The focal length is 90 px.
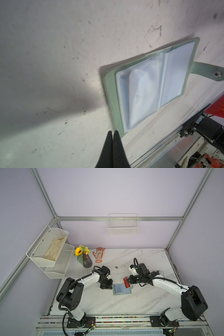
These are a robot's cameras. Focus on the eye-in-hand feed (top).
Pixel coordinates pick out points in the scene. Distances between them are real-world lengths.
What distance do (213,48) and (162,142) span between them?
261 mm

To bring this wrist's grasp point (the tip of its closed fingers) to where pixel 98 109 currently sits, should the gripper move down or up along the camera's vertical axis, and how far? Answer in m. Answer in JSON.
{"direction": "up", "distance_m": 0.021}

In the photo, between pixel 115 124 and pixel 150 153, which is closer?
pixel 115 124

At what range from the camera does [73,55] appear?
7.5cm

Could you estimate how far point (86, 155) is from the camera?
0.137m

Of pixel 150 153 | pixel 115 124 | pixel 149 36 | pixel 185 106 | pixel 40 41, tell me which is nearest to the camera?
pixel 40 41

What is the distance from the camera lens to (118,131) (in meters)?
0.140

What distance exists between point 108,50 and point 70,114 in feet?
0.235

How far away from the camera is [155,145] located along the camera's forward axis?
273 millimetres

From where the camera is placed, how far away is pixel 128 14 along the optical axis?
80mm

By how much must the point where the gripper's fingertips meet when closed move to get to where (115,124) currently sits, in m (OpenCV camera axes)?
(0.003, 0.002, 0.034)

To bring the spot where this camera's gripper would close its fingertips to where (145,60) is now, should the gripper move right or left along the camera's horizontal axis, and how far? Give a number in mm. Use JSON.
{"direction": "right", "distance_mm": 37}

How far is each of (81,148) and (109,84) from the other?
92mm

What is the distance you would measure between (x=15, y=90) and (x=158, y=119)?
0.221m

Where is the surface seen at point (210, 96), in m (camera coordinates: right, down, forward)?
(0.359, 0.044, 0.335)

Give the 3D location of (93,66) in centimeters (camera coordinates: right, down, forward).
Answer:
(-1.7, -1.5, 8.6)

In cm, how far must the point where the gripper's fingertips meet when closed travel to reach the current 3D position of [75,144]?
5.7

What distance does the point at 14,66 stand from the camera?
6.3 cm

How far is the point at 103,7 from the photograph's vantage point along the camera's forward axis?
7.0 cm

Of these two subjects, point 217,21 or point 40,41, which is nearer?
point 40,41

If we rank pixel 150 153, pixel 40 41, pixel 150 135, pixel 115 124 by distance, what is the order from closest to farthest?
pixel 40 41 → pixel 115 124 → pixel 150 135 → pixel 150 153

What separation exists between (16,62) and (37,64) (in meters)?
0.011

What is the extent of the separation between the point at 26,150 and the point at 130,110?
117 mm

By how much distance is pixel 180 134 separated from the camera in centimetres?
35.9

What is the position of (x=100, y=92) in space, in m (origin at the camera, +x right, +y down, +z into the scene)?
(-0.012, 0.008, 0.102)

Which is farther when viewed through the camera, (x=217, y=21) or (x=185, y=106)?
(x=185, y=106)

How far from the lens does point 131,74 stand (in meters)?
0.105
